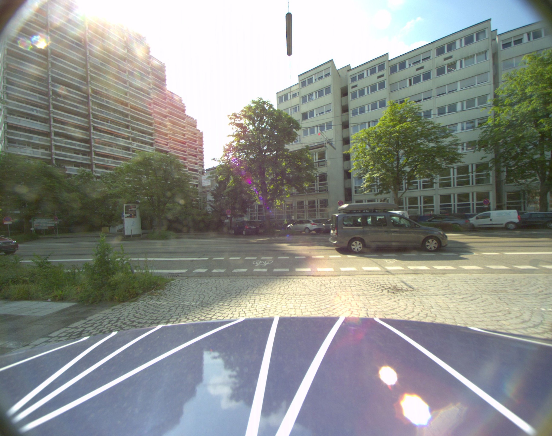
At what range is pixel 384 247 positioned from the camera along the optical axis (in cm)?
737

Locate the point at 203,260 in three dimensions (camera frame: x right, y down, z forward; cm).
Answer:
(-334, 184, 883)

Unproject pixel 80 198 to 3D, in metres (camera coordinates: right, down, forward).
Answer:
(-34.84, -3.86, 34.38)

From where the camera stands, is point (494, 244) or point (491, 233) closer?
point (494, 244)

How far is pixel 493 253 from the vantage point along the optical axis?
7.29m

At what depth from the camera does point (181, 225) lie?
88.7ft

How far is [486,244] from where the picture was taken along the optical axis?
8923 millimetres

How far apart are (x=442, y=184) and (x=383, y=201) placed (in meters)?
7.52

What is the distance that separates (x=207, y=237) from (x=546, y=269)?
20966mm

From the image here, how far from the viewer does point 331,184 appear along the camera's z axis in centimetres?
2607

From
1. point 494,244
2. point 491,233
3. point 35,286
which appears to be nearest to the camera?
point 35,286

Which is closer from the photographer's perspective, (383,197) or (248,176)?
(248,176)

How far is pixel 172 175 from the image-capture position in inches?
893

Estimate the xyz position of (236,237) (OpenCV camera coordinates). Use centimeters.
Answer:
(-399, 171, 1925)

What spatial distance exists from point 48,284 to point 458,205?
36732 mm

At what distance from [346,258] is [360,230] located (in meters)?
1.21

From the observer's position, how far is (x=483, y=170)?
27539 mm

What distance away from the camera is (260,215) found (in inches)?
1327

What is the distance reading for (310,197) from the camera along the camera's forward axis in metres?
30.5

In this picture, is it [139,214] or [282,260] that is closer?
[282,260]

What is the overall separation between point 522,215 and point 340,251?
19.4 metres

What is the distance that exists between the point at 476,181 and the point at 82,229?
63.2 m

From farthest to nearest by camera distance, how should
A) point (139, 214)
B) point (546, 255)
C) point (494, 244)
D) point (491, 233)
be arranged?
point (139, 214) > point (491, 233) > point (494, 244) > point (546, 255)
